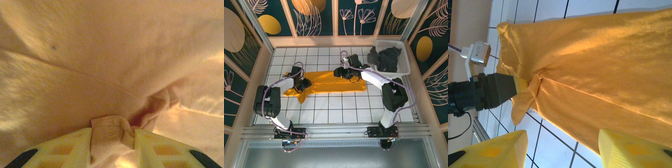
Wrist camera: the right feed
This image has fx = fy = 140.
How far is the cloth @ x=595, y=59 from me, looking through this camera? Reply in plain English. The camera is 8.4 in from the cloth @ x=595, y=59.
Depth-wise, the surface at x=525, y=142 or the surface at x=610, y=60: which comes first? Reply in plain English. Closer: the surface at x=525, y=142
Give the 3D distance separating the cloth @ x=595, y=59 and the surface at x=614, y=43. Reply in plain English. It comes to 1.4 in.
